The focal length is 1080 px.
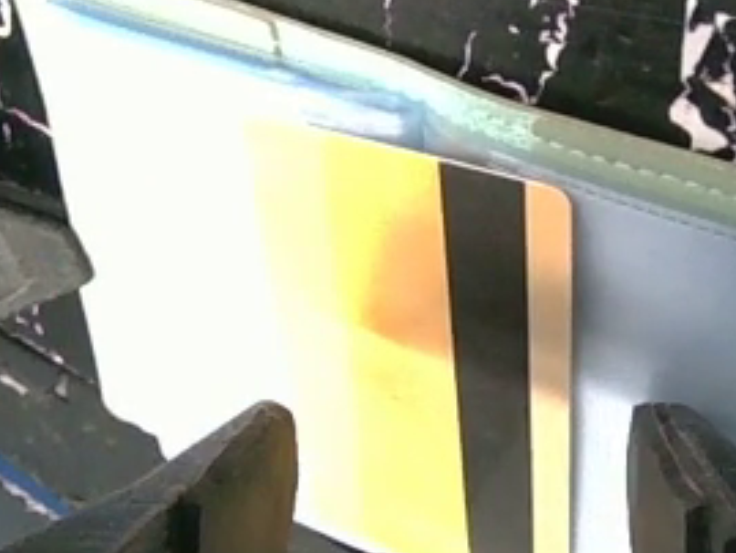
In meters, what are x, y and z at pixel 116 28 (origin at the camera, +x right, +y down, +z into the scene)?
(-0.038, -0.038, 0.174)

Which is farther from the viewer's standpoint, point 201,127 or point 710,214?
point 201,127

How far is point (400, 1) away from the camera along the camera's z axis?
0.471 ft

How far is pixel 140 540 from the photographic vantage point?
9.4cm

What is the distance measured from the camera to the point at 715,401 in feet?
0.446

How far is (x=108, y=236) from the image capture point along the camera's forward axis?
0.673ft

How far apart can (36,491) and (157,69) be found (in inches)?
7.83

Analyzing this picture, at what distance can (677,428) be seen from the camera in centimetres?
12.5

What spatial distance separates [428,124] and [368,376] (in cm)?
4.9

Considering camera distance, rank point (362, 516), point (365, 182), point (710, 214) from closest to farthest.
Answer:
point (710, 214) → point (365, 182) → point (362, 516)

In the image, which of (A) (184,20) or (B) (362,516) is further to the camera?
(B) (362,516)

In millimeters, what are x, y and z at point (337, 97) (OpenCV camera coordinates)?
(-4, -25, 151)

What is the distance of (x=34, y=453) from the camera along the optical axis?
0.324 meters

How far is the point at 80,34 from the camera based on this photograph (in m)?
0.180

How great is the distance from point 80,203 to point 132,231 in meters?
0.014

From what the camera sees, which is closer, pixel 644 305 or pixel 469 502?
pixel 644 305

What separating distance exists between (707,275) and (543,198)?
2.3 centimetres

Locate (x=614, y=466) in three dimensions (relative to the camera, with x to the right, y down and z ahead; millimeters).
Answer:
(36, 28, 153)

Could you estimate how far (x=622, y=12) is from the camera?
123 mm

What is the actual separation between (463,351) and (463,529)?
0.039 m

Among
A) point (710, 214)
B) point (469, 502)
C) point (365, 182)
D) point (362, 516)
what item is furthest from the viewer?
point (362, 516)

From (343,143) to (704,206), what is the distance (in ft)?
0.172

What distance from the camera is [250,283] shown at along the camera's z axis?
0.183 metres
